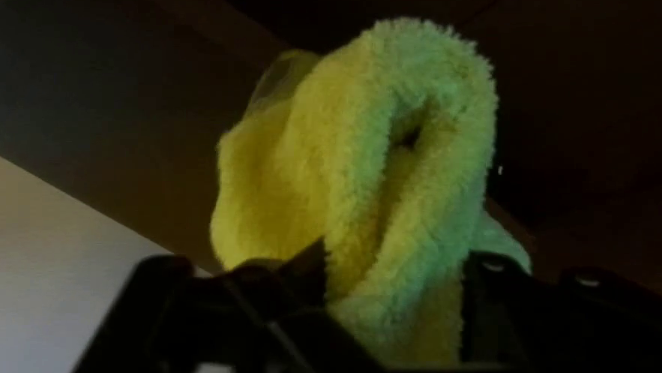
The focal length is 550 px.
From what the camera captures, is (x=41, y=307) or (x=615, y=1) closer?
(x=615, y=1)

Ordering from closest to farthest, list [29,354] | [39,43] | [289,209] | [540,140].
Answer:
[289,209], [39,43], [540,140], [29,354]

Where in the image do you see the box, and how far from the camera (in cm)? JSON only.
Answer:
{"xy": [101, 96], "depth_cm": 37.0}

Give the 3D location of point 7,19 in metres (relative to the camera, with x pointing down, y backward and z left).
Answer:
(-0.109, -0.339, 0.211)

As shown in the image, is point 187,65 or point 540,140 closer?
point 187,65

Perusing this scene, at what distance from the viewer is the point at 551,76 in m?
0.507

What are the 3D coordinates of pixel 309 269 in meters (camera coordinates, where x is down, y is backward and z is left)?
(0.019, -0.129, 0.005)

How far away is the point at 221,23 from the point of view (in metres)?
0.384

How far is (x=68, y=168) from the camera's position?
37.5 centimetres

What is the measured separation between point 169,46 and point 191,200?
0.366 ft

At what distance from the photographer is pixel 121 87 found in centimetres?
37.1

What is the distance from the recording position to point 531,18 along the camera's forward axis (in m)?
0.460

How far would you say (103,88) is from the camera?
36.9cm

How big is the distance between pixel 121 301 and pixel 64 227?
145.0 cm

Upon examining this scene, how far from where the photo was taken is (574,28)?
0.459m

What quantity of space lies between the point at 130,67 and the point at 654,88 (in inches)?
16.96

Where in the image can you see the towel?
(402, 194)

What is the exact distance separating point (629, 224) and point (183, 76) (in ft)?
1.442

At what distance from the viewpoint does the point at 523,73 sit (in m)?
0.511
